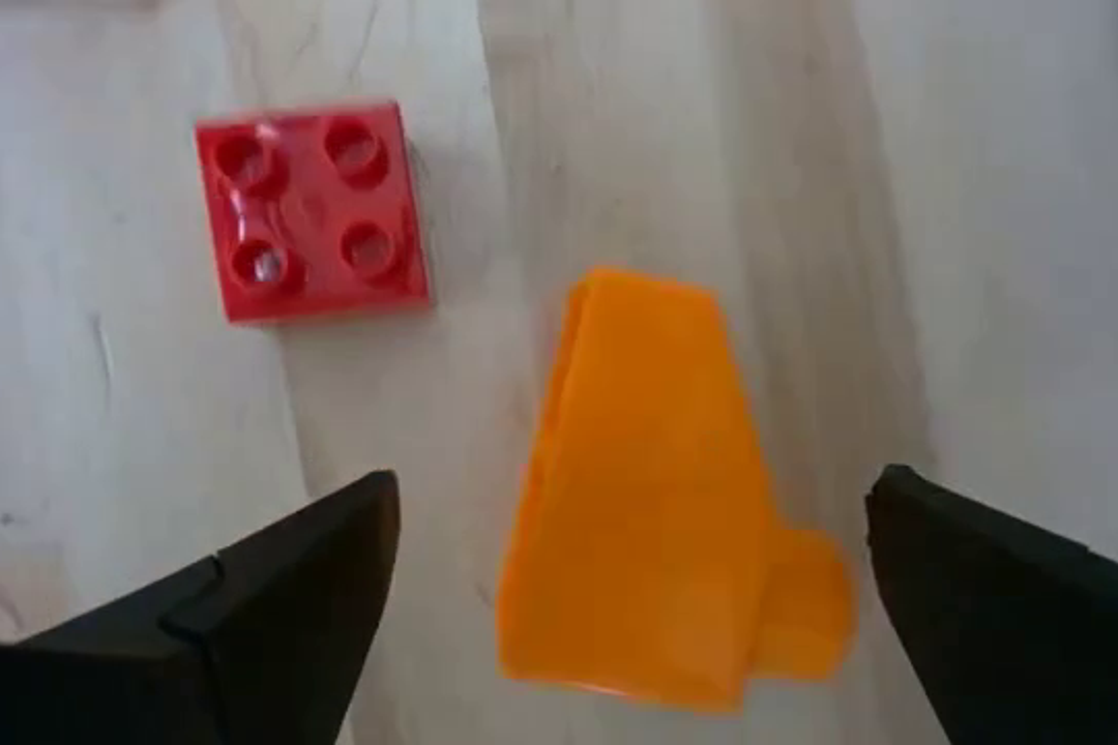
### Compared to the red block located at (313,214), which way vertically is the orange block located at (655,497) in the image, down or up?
down

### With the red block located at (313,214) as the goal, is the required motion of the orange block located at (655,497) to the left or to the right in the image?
left

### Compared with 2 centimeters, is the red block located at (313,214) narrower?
No

